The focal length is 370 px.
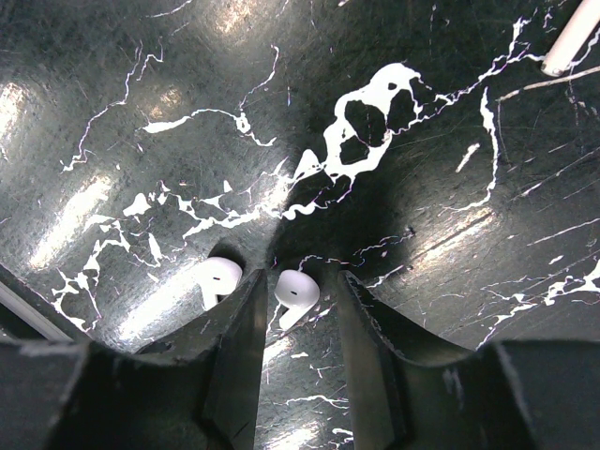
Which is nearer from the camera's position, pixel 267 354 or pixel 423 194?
pixel 423 194

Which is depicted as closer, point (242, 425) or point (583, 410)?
point (583, 410)

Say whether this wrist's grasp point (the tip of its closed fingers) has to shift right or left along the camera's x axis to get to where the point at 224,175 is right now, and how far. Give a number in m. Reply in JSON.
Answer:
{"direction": "left", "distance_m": 0.029}

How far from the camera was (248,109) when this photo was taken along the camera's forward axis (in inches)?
5.04

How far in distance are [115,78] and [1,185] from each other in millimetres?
81

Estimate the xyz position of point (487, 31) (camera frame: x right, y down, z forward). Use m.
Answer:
(0.054, -0.058, 0.106)

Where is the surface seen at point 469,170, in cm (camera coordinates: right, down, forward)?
(5.6, -2.0, 12.4)

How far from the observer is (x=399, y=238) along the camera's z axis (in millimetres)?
139

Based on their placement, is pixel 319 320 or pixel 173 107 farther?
pixel 319 320

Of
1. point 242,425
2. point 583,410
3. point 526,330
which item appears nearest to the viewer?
point 583,410

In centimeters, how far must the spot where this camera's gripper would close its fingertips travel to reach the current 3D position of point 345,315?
3.5

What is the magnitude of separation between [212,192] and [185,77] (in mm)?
43

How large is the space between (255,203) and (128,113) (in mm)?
58

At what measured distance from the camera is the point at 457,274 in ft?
0.465

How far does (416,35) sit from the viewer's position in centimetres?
10.9

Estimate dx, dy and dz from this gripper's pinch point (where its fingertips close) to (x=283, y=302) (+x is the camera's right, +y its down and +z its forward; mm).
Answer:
(-7, 11, 4)

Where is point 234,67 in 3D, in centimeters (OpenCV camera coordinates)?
(-2.3, -5.4, 12.3)

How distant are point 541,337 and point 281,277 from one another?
0.108 metres

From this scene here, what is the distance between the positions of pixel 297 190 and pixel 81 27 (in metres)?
0.094

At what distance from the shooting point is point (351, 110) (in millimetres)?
122

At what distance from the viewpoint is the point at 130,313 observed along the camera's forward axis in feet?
0.601

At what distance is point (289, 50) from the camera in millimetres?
118

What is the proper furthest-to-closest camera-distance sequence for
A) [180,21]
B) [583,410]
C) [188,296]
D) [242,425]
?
[188,296], [180,21], [242,425], [583,410]

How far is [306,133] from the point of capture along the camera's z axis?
5.05 inches

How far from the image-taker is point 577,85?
108 mm

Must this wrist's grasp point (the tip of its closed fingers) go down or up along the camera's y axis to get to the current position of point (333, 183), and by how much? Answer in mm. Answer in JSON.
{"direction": "up", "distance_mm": 36}

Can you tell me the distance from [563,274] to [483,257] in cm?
2.9
